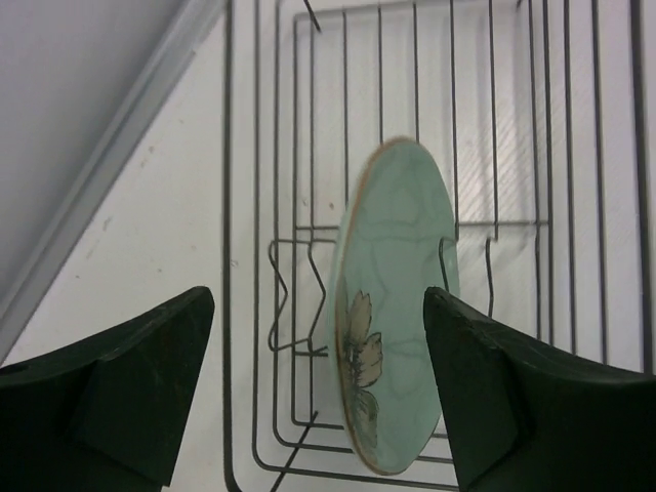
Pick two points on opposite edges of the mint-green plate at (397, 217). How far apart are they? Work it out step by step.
Real span: about 17.3 cm
Edge pixels: (375, 471), (399, 138)
Apparent span = sqrt((399 - 375)^2 + (471 - 138)^2) = 334 px
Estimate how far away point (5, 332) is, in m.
0.45
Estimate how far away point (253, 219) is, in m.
0.38
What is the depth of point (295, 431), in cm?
36.5
